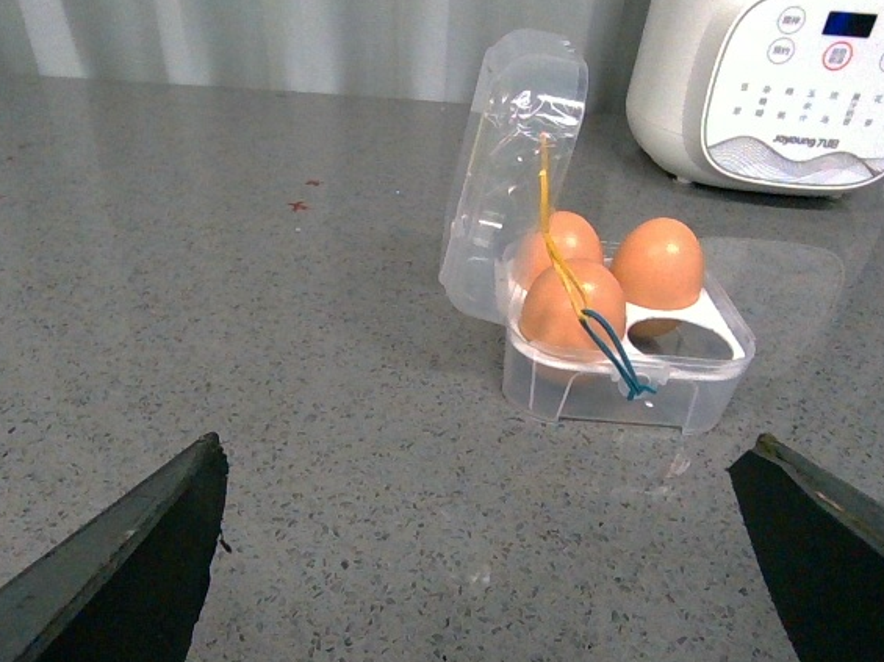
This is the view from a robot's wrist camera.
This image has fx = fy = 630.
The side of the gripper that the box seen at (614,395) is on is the right.
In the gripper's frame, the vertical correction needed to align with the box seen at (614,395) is 0.076 m down.
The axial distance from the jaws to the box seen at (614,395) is 0.120 m.
